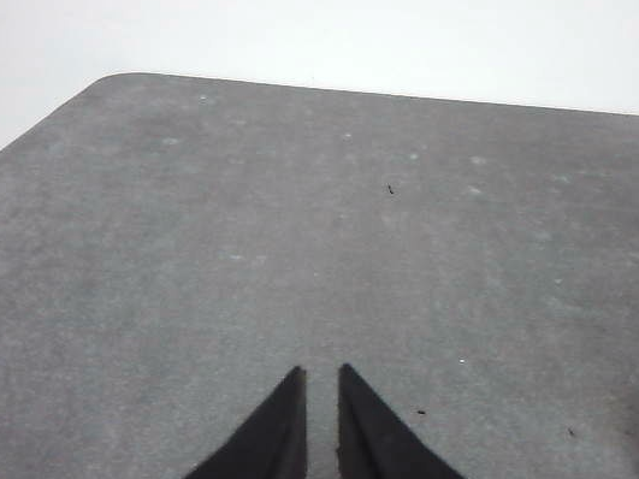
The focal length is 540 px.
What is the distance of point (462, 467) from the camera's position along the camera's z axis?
0.242 metres

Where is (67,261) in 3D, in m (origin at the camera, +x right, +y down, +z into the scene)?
(-0.161, 0.014, 0.352)

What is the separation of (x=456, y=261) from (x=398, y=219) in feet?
0.214

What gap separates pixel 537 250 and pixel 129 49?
0.543 m

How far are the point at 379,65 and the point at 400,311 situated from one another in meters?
0.440

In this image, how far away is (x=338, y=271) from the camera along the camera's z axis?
365mm

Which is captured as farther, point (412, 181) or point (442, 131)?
point (442, 131)

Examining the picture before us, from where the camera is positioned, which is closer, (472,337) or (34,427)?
(34,427)

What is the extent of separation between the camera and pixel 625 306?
0.355 meters

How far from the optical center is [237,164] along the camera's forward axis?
1.633 feet

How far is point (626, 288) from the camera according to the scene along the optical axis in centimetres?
37.3

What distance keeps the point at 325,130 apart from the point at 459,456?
1.331ft

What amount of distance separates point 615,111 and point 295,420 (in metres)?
0.751

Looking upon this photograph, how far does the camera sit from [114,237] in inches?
14.95

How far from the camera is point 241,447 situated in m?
0.086

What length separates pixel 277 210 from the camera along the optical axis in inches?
16.95

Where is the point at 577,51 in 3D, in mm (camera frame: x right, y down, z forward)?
(313, -229, 671)

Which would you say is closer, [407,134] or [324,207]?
[324,207]

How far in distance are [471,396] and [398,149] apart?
1.066 ft

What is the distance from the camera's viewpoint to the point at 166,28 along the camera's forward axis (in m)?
0.672

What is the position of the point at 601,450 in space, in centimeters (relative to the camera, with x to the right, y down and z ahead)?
(13.3, 10.0, 25.6)

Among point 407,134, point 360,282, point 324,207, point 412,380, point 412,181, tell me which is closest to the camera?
point 412,380

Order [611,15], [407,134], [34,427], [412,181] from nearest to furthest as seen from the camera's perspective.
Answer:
1. [34,427]
2. [412,181]
3. [407,134]
4. [611,15]
